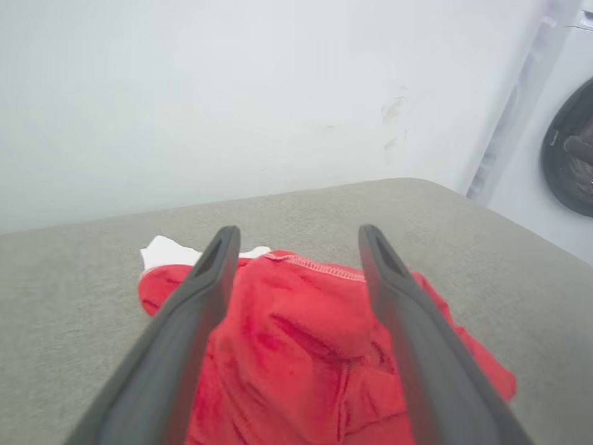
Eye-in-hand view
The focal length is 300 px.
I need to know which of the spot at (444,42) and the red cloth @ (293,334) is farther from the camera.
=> the spot at (444,42)
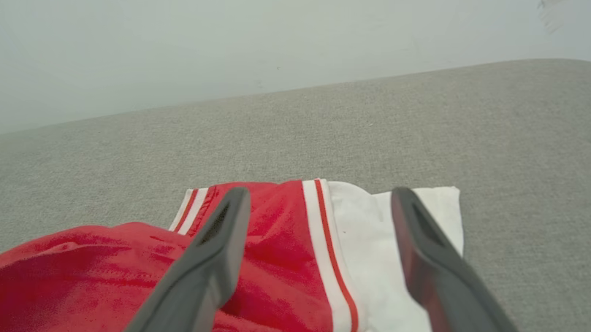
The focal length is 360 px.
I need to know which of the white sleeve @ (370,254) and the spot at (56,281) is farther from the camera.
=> the white sleeve @ (370,254)
